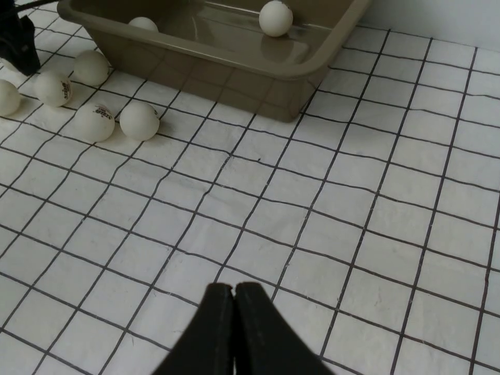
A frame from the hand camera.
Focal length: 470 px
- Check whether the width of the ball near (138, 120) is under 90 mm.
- Yes.
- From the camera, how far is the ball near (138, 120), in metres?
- About 0.484 m from the camera.
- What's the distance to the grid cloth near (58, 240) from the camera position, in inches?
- Depth: 17.4 in.
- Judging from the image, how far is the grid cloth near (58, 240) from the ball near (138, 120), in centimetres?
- approx 14.3 cm
